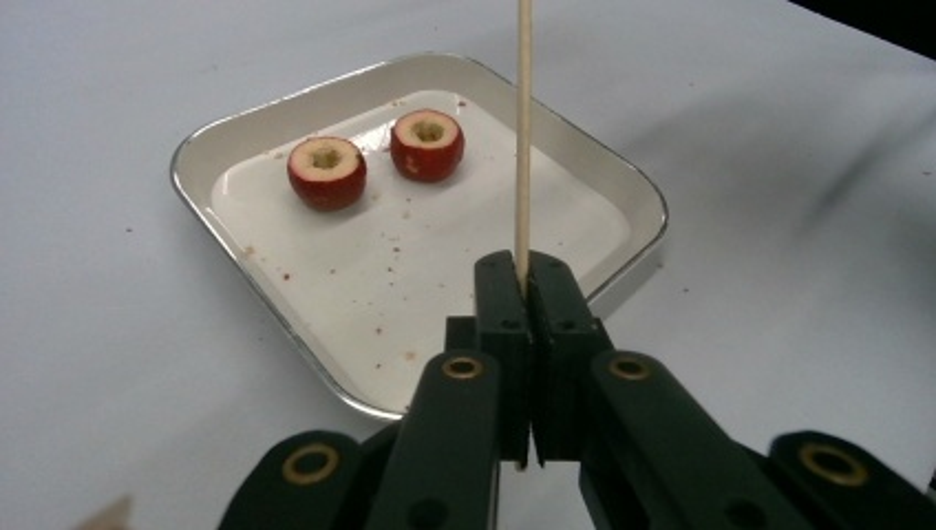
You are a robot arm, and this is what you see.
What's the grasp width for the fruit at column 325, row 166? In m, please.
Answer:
0.028
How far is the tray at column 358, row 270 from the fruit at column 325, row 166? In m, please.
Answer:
0.048
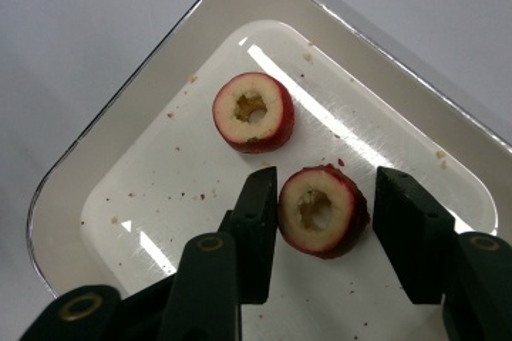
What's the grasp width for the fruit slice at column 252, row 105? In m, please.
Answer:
0.029
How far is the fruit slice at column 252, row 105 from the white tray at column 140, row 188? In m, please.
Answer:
0.064
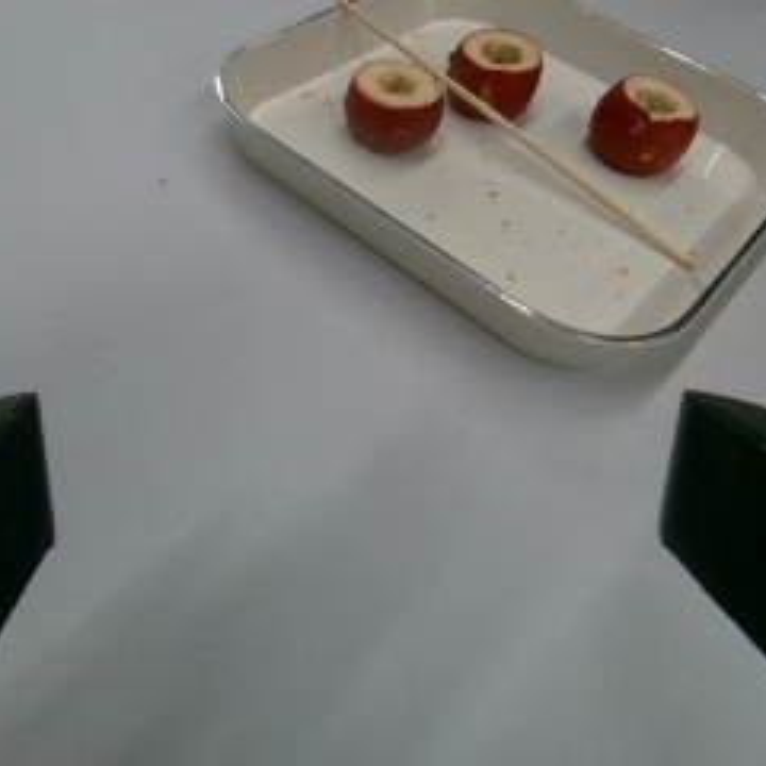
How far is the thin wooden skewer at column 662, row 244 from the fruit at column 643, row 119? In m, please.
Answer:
0.039
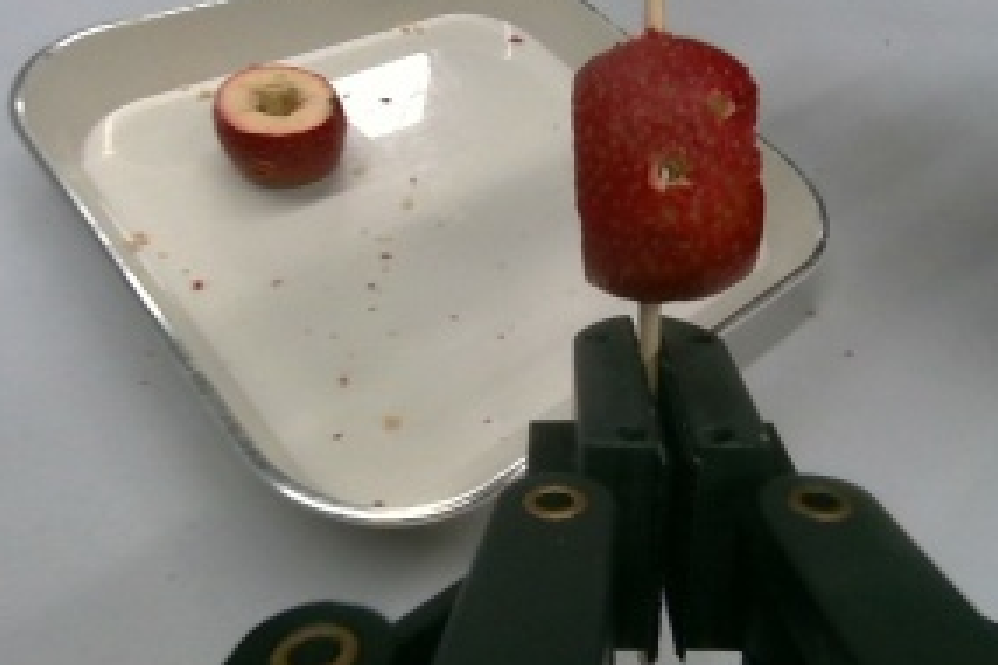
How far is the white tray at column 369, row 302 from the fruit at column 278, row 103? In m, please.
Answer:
0.056
